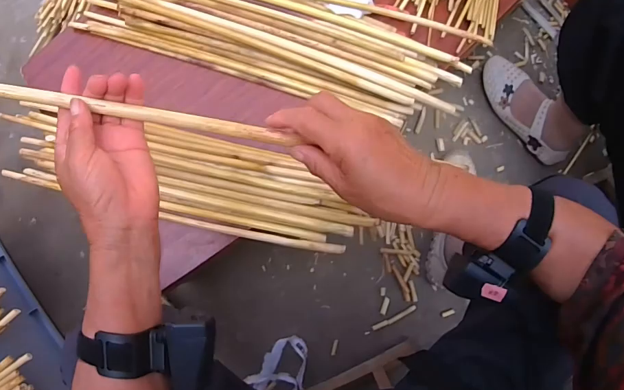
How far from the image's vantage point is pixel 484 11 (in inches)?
23.21

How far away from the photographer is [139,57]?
1.882ft

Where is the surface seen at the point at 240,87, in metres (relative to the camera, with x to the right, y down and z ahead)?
(-0.099, -0.150, 0.574)

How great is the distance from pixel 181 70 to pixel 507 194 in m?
0.47

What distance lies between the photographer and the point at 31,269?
30.63 inches

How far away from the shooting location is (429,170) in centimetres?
30.7

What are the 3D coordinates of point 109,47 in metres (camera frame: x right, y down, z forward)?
(-0.313, -0.231, 0.579)

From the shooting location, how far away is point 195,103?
575 millimetres

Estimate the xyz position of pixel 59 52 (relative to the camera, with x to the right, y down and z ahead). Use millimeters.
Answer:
(-409, -232, 575)

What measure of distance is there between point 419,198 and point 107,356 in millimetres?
249

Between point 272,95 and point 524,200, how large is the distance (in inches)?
14.95

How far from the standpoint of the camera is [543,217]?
29.0 centimetres

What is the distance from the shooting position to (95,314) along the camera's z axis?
27.2 centimetres

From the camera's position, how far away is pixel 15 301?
2.292 feet

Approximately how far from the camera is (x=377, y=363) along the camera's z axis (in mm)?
714

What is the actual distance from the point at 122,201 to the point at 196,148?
27.6cm

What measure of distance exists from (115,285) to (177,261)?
0.28 m
